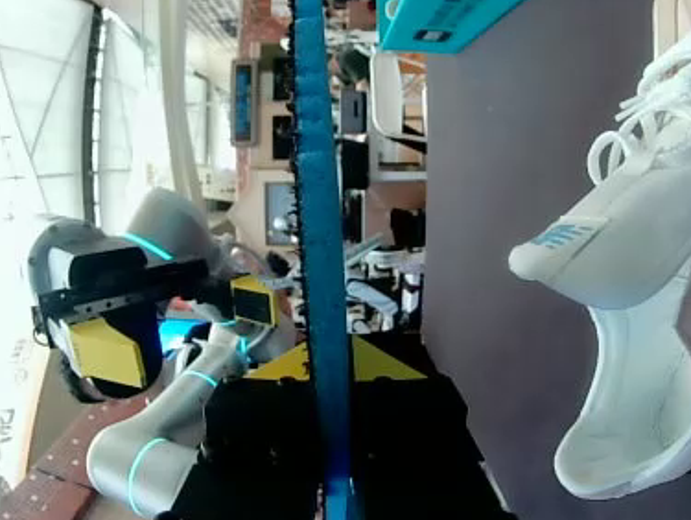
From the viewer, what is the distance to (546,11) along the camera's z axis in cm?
30.6

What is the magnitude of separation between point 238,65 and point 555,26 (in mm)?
7157

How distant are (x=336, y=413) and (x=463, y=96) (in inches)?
25.03

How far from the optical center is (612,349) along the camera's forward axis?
0.553 ft

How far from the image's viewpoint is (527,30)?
35.1cm

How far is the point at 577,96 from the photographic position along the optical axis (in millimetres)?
291

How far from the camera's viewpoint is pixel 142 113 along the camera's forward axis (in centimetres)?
661.0

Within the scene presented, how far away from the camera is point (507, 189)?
47.1 centimetres

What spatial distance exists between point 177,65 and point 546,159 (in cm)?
733.7

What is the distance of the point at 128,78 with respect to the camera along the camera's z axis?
6561 mm

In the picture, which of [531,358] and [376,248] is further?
[376,248]

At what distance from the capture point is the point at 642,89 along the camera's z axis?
5.09 inches

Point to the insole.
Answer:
(319, 207)

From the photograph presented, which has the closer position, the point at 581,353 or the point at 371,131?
the point at 581,353

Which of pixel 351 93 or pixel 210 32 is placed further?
pixel 210 32

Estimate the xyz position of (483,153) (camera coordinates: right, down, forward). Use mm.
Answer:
(210, -154, 542)

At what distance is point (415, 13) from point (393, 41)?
12.6cm

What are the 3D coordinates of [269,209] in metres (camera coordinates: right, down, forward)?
(-1.349, -0.890, 6.795)
